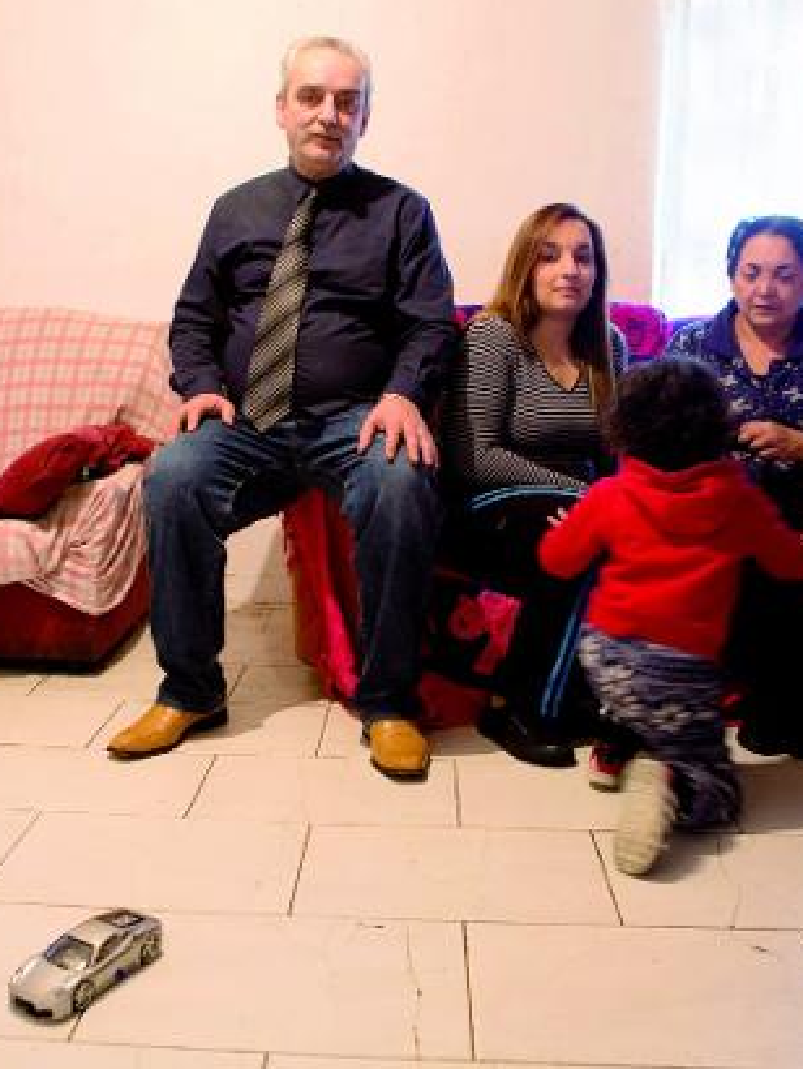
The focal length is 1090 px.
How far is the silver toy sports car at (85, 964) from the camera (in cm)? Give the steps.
Edge pixels: (19, 1009), (152, 915)
True span: about 19.1 cm
Apparent span = sqrt((152 - 19)^2 + (1009 - 915)^2) = 163 px
Distance from the camera = focal length * true span / apparent span = 1090 * 19.1 / 163 = 127.7 cm
